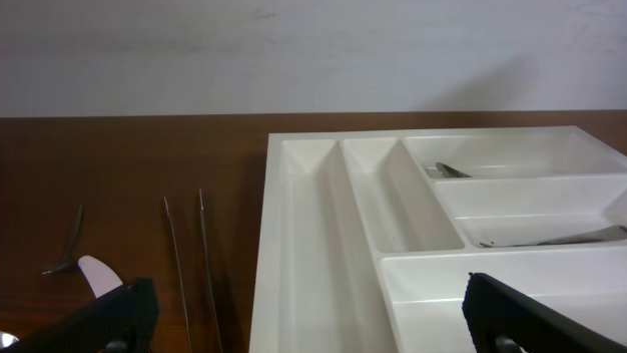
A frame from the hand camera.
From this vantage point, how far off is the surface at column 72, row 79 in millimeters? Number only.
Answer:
569
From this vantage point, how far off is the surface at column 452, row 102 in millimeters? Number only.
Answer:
618
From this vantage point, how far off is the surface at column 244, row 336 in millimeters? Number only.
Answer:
253
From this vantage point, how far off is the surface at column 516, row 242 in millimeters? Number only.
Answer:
332
